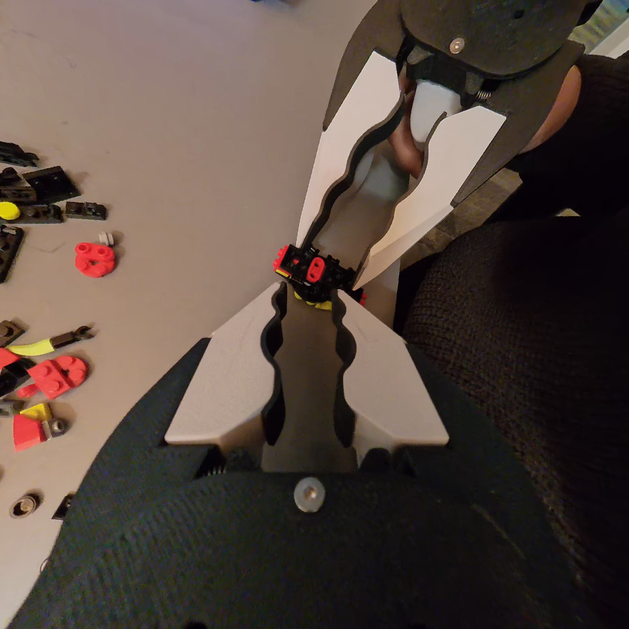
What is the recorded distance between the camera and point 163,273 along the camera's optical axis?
0.147 metres

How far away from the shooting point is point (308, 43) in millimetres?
236

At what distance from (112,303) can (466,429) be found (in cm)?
16.1

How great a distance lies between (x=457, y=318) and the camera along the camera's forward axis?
0.161m

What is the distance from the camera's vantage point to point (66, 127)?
0.149 meters

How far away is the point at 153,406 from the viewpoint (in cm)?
7.1

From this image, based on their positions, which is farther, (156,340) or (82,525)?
(156,340)

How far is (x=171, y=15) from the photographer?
193 millimetres

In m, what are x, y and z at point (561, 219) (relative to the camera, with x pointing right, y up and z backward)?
(0.212, 0.082, -0.227)

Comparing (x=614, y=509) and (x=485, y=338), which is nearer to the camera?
(x=614, y=509)

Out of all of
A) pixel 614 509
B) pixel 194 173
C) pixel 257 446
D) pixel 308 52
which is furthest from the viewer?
pixel 308 52

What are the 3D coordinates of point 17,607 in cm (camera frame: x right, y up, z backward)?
(-11.2, -11.0, -9.9)

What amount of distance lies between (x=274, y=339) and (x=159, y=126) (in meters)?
0.170

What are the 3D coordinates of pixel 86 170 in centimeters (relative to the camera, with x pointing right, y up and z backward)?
(-12.7, 8.0, -14.7)

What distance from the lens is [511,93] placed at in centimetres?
11.5

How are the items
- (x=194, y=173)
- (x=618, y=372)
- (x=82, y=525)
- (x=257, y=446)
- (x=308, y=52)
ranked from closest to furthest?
(x=82, y=525)
(x=257, y=446)
(x=618, y=372)
(x=194, y=173)
(x=308, y=52)

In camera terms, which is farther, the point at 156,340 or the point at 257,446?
the point at 156,340

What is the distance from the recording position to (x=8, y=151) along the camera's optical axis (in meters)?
0.130

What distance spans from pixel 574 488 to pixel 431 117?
18.7 centimetres

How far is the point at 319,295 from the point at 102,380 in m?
0.117

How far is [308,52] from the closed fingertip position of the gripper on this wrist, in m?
0.231

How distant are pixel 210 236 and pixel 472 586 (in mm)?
175

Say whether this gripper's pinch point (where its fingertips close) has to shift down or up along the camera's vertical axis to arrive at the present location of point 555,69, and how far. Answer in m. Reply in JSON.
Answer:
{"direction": "up", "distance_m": 0.088}

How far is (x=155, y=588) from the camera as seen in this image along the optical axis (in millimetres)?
40

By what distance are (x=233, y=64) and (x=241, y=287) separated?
180 millimetres

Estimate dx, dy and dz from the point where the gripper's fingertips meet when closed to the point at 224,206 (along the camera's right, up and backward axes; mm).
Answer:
(-58, 55, -17)

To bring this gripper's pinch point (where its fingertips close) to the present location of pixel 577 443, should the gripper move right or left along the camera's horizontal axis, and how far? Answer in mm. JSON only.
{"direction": "right", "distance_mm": 111}
